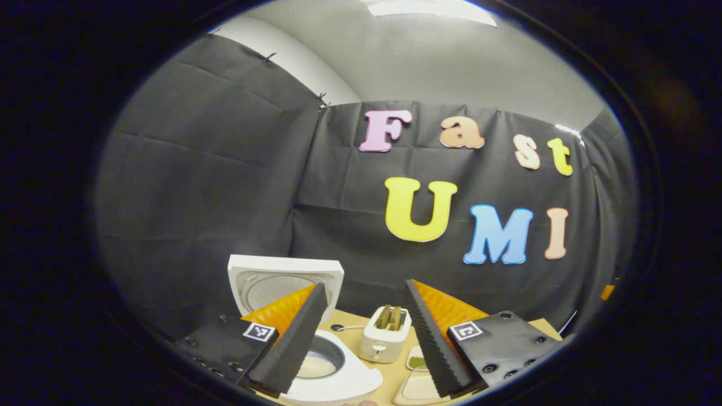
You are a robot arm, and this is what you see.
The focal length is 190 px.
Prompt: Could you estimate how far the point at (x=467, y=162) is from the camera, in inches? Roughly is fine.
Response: About 31 inches.

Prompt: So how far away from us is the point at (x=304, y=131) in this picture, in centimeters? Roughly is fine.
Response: Roughly 103 centimeters.

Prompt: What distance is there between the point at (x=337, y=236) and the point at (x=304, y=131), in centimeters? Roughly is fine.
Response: Just about 76 centimeters.

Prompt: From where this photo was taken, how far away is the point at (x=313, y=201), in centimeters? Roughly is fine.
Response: 99 centimeters or so.

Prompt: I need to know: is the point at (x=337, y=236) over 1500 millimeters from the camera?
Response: no

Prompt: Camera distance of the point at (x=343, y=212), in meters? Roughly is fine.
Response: Somewhere near 0.93 meters.

